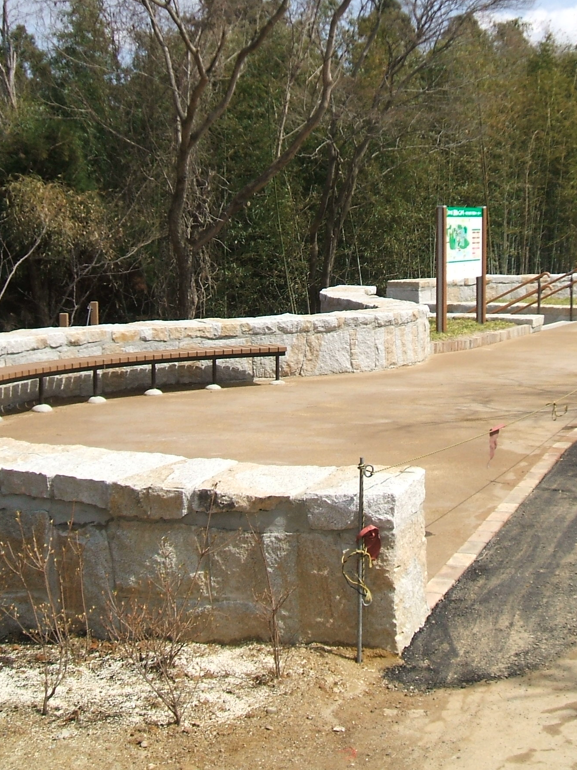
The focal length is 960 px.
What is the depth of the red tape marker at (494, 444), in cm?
602.3
